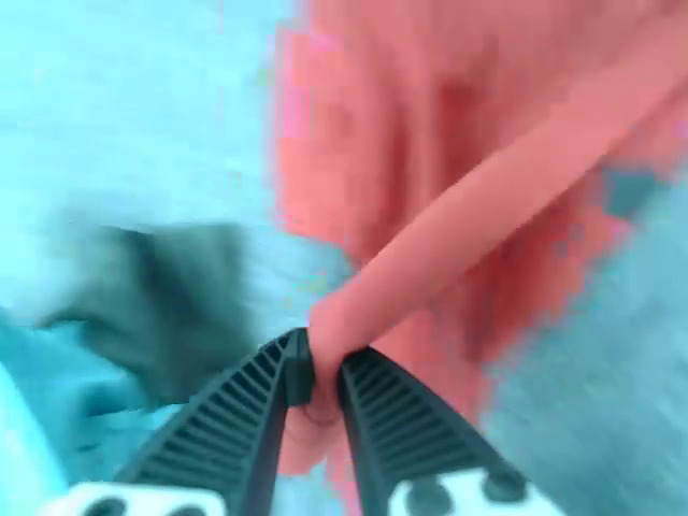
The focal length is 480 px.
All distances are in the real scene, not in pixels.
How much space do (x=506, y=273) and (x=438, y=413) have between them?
5.89 inches

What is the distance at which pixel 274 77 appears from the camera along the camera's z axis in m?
0.257

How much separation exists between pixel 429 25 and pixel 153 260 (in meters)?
0.187

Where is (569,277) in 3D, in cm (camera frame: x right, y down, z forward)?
(10.4, 0.9, 22.4)

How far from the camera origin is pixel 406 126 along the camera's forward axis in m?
0.240

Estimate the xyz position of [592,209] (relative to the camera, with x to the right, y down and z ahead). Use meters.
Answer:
(0.113, -0.022, 0.220)

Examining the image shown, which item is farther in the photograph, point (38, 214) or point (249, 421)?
point (38, 214)

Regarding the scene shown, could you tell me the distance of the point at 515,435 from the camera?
0.754 feet

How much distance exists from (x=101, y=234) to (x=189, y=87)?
3.92 inches

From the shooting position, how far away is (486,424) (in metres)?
0.233

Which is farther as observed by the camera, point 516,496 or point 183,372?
point 183,372

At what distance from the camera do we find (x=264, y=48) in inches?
10.16

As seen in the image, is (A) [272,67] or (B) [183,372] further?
(A) [272,67]

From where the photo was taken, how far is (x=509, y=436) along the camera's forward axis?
23.0 cm

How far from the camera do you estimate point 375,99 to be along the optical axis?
24.4cm

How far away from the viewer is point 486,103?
21.9cm

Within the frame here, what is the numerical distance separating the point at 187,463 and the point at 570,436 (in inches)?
7.83
